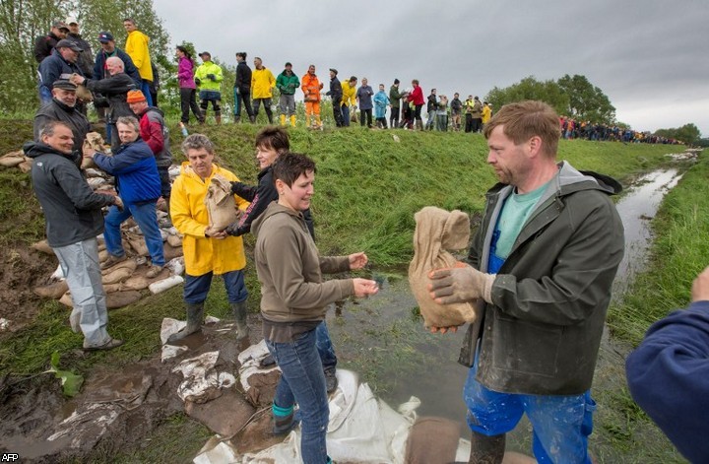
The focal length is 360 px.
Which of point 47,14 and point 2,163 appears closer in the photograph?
point 2,163

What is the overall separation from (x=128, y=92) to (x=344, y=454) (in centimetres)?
614

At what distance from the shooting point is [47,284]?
15.5 ft

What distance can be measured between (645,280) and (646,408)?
257 inches

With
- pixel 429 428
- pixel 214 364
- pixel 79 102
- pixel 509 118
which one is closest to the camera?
pixel 509 118

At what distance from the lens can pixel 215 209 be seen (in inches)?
138

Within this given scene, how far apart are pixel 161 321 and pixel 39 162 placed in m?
2.10

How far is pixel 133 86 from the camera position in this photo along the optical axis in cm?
600

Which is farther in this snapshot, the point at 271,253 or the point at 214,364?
the point at 214,364

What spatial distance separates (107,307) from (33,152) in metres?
2.12

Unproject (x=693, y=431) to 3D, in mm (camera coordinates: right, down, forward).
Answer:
(795, 468, 843)

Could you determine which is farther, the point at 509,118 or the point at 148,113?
the point at 148,113

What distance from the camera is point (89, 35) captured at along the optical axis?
66.6 feet

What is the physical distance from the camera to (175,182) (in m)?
3.59

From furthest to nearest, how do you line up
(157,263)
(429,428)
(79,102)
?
(79,102) → (157,263) → (429,428)

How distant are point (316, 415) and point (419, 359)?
1.99 m

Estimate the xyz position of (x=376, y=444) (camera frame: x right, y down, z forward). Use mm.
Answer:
(168, 1609, 2723)

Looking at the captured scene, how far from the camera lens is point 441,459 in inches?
104

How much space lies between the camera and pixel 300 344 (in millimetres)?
2186

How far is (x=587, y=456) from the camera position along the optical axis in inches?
74.8

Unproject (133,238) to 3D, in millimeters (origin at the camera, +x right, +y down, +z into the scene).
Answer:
(-3375, 105, 5496)

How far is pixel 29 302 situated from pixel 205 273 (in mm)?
2624

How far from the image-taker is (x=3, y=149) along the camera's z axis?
614cm
